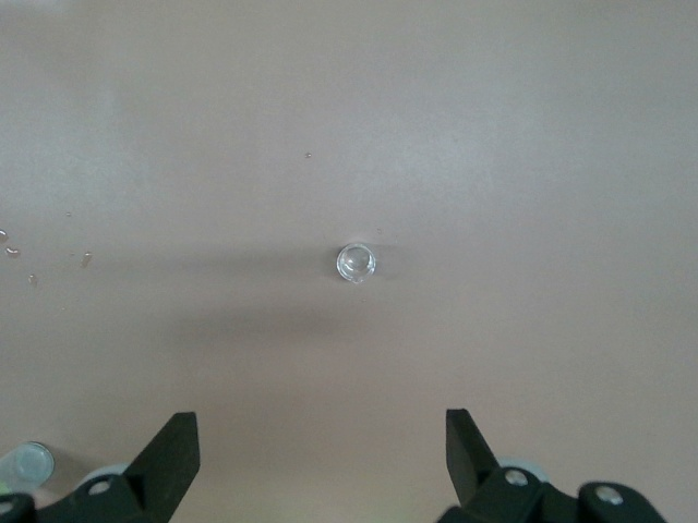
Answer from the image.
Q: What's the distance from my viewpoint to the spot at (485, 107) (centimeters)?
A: 58.6 cm
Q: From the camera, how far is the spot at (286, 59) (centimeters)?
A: 58.3 cm
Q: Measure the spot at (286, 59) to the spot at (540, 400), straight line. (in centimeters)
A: 62.9 cm
